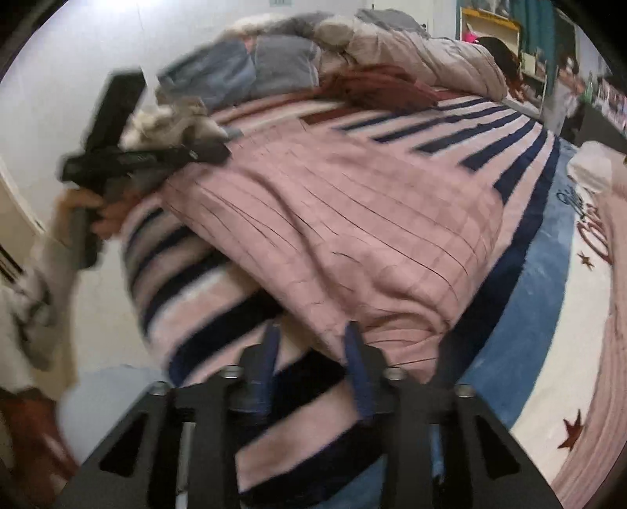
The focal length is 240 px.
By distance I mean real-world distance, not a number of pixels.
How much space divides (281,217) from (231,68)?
0.603m

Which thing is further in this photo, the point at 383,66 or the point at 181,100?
the point at 383,66

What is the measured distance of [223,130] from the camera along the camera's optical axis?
35.2 cm

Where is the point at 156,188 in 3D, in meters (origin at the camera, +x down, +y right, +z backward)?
(-0.123, -0.237, -0.309)

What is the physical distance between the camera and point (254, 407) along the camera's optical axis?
0.206ft

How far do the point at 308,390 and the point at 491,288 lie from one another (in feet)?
0.581

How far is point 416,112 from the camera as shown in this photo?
437 millimetres

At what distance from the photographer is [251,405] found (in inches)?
2.49

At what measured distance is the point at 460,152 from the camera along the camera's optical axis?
0.318 meters

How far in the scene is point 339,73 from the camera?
0.416 metres

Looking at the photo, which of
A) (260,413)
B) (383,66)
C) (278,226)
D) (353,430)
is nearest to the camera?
(260,413)

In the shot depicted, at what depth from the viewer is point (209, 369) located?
151 mm

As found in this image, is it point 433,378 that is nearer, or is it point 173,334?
point 433,378

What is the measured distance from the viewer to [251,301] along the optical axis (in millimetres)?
183

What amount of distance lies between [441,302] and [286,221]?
11.7 centimetres

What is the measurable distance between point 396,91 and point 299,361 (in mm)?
530

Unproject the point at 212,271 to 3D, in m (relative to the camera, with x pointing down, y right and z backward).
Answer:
(0.004, -0.086, -0.205)
